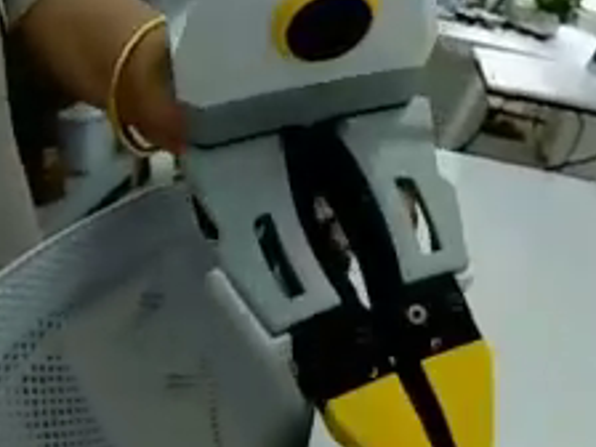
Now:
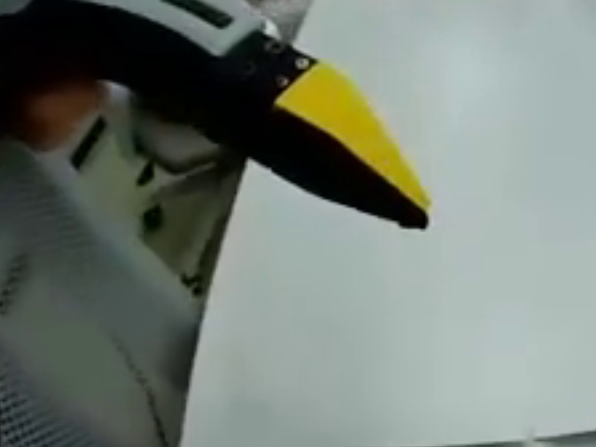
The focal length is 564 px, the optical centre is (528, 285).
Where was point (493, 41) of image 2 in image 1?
[544, 231]
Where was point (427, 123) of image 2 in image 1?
[495, 296]
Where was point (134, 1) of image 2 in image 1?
[412, 173]
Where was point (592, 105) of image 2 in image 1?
out of view
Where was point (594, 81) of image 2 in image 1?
out of view
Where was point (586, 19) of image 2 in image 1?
out of view
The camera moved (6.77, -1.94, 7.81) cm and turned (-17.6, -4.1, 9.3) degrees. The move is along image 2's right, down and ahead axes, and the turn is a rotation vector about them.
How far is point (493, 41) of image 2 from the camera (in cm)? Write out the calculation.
Match in image 1: (544, 231)
Lens distortion: too large to triangulate
Depth ≈ 49.6 cm
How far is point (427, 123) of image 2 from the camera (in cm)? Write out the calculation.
Match in image 1: (495, 296)
Lens distortion: too large to triangulate
Depth ≈ 38.8 cm
